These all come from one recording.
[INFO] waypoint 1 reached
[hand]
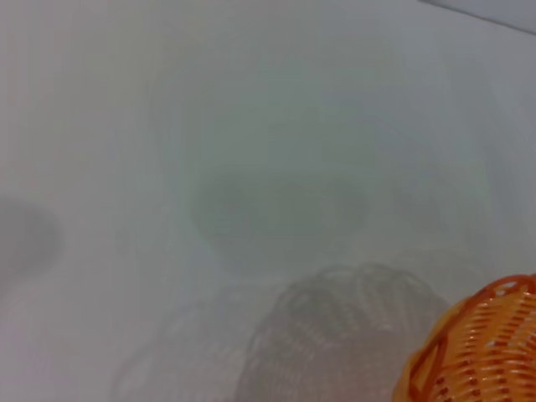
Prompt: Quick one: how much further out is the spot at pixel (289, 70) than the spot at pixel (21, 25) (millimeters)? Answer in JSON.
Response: {"value_mm": 91}

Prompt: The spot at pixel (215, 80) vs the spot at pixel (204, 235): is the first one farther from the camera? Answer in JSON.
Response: {"value": true}

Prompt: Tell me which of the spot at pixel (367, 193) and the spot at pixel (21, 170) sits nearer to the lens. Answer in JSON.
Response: {"value": "spot at pixel (21, 170)"}

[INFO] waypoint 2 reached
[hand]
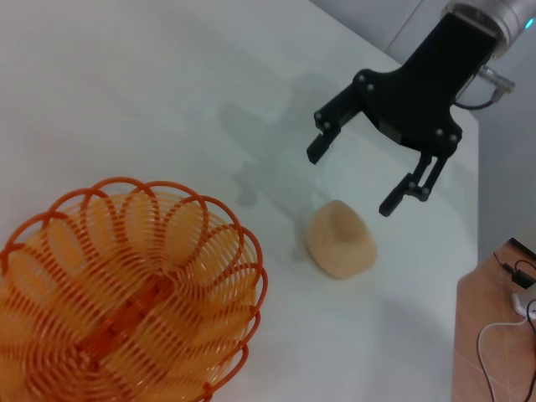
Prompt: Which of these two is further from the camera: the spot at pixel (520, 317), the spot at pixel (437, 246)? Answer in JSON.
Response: {"value": "spot at pixel (520, 317)"}

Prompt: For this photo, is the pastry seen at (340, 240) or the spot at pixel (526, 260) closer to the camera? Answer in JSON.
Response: {"value": "pastry seen at (340, 240)"}

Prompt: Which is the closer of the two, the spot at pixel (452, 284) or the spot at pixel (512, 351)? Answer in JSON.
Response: {"value": "spot at pixel (452, 284)"}

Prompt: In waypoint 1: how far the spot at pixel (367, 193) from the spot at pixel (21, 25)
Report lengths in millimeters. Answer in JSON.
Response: {"value_mm": 206}

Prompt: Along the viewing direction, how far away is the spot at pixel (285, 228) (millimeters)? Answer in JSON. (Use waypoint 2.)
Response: {"value_mm": 433}

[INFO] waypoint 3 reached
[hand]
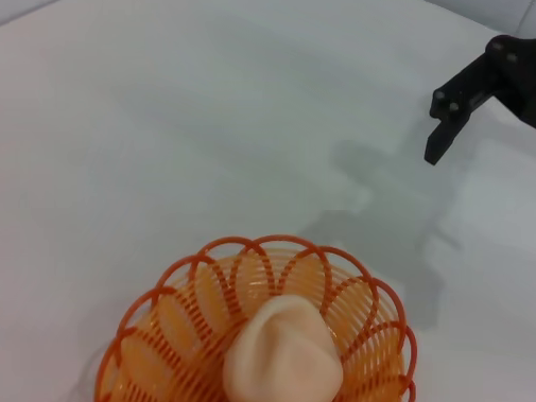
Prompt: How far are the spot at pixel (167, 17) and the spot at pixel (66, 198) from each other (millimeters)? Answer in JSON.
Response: {"value_mm": 270}

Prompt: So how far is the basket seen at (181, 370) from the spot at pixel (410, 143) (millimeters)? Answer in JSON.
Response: {"value_mm": 327}

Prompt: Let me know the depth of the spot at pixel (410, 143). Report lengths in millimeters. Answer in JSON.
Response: {"value_mm": 559}

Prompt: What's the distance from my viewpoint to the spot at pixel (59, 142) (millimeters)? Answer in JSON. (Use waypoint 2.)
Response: {"value_mm": 376}

